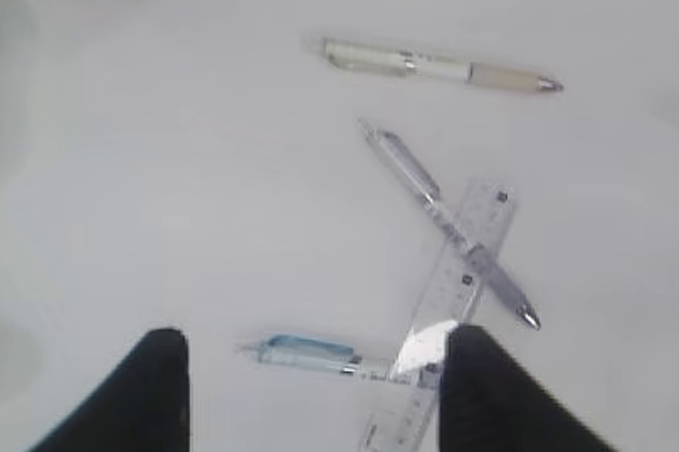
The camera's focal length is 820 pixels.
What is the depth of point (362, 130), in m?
0.46
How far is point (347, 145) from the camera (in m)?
0.45
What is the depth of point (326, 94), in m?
0.46
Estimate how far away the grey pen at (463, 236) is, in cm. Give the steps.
Physical span ≈ 14.2 cm
Edge pixels: (369, 123), (539, 329)
Apparent span = √((539 - 369)² + (329 - 123)²) = 267 px
Distance = focal length × physical span / apparent span = 820 × 14.2 / 267 = 43.6 cm
